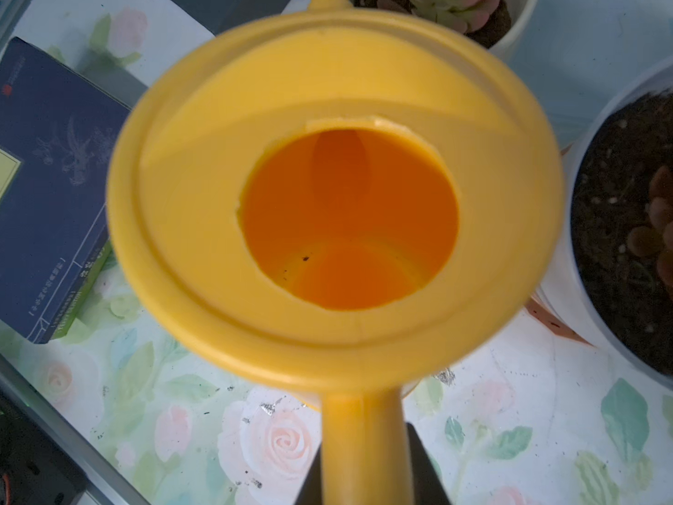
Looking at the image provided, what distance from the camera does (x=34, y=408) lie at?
0.30 meters

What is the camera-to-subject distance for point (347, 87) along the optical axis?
6.5 centimetres

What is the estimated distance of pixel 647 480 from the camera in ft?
0.64

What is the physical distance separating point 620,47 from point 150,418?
469mm

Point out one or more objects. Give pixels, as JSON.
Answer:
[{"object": "yellow watering can", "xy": [336, 203]}]

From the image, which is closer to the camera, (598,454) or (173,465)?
(598,454)

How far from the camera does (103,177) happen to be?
259 mm

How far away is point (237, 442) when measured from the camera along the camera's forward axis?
0.844 feet

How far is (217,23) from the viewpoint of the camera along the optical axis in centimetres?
24.6

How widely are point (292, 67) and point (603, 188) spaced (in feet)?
0.49

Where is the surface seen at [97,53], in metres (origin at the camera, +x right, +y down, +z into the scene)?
(-0.223, -0.174, 0.315)

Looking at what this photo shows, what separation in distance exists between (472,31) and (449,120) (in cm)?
14.4

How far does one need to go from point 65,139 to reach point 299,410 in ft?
0.89

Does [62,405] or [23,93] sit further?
[62,405]

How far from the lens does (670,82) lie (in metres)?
0.12

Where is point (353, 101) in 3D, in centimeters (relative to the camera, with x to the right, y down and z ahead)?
(0.4, -2.9, 6.4)

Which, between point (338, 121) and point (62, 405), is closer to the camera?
point (338, 121)

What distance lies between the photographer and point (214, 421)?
26.3 centimetres
